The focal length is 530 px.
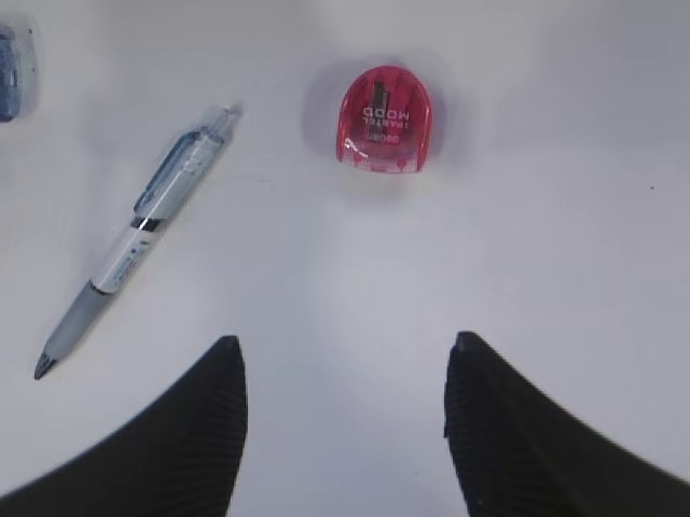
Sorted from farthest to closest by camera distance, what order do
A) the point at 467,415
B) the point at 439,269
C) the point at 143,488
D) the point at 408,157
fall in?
the point at 439,269, the point at 408,157, the point at 467,415, the point at 143,488

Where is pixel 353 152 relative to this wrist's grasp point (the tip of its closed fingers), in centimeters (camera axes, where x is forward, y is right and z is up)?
(9.0, 0.4, 6.0)

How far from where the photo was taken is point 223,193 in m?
0.231

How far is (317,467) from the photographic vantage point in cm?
24.9

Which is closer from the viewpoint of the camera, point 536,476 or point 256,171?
point 536,476

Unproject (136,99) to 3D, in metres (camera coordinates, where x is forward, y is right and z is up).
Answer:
(0.227, -0.090, 0.059)

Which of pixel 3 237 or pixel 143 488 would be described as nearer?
pixel 143 488

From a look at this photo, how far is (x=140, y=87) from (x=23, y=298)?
0.365 ft

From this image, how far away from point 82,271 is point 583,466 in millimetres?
228

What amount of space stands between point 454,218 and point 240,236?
0.094 metres

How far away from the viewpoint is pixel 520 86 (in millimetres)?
217

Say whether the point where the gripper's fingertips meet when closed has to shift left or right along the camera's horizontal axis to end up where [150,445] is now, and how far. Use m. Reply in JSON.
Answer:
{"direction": "left", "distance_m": 0.027}

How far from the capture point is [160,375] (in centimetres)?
24.6

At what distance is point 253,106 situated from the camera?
0.225m

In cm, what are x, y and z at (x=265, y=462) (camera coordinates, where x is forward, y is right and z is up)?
(25.0, -3.8, -10.6)

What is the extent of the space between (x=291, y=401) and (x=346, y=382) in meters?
0.027

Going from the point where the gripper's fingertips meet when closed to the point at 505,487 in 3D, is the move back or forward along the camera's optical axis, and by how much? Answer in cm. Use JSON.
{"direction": "back", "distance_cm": 3.8}

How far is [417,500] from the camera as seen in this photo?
0.249 metres

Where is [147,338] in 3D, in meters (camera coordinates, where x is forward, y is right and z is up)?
(0.244, -0.091, -0.046)

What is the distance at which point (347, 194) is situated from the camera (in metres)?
0.228

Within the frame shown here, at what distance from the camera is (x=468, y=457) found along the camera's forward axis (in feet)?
0.337

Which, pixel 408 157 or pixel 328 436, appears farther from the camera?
pixel 328 436

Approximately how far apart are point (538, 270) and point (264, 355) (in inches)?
5.00

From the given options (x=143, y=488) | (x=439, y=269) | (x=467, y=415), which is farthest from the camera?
(x=439, y=269)

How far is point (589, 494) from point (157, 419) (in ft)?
0.200

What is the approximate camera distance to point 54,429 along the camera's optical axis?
0.253m

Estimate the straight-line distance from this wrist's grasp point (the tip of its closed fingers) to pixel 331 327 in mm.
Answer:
118
